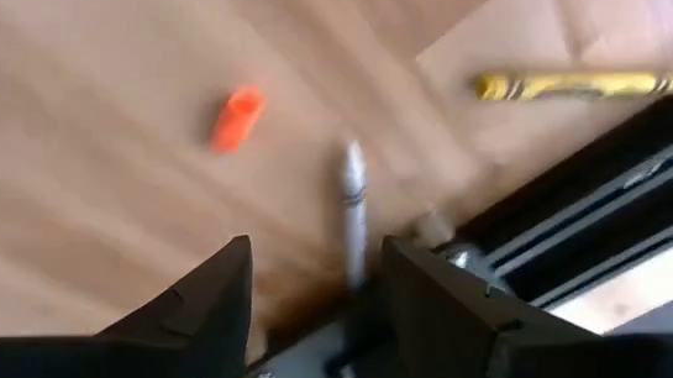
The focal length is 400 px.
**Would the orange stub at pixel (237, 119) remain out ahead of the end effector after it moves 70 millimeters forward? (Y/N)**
N

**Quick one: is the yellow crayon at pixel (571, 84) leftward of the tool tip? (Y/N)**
N

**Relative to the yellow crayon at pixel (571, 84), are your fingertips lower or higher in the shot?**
lower

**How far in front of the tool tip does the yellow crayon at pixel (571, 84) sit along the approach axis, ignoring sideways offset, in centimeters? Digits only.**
5.5

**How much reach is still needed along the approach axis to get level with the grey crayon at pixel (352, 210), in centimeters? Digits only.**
5.8

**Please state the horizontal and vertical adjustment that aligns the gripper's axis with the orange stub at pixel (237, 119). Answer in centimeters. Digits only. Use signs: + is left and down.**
(2.7, -2.8)

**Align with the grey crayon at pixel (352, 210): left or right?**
right

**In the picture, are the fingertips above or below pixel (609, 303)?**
above

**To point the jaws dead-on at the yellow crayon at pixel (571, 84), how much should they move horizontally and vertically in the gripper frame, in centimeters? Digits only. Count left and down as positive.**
(-9.5, -3.8)

